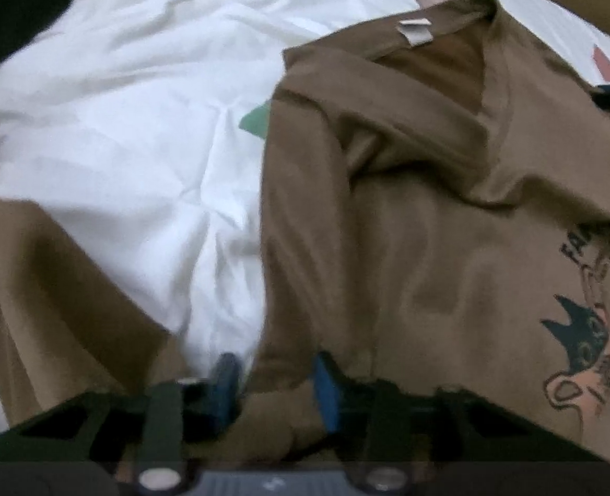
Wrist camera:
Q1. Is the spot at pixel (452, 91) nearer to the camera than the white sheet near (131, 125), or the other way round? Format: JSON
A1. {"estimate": "white sheet near (131, 125)"}

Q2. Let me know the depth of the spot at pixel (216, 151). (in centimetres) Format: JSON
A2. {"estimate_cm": 15.0}

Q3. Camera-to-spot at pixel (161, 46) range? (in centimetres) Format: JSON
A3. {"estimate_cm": 16.4}

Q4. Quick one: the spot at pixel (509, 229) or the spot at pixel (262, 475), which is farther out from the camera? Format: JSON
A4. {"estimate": "spot at pixel (509, 229)"}

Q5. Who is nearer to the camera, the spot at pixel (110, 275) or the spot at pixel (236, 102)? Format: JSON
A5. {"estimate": "spot at pixel (110, 275)"}

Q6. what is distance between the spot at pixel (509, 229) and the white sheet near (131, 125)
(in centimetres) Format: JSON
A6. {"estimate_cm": 17.3}

